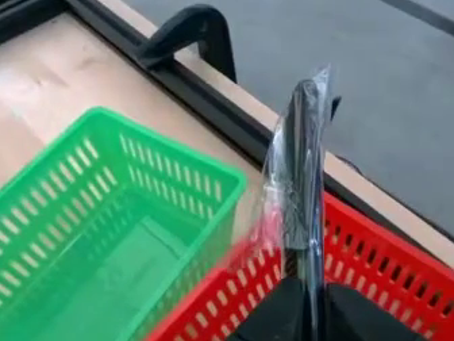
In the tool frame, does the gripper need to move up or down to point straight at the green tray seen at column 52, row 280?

Down.

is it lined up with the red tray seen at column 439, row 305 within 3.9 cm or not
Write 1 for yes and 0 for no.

0

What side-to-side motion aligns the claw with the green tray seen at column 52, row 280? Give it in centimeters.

14.2 cm to the left.

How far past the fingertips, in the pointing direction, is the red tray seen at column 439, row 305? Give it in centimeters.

Around 8.4 cm.

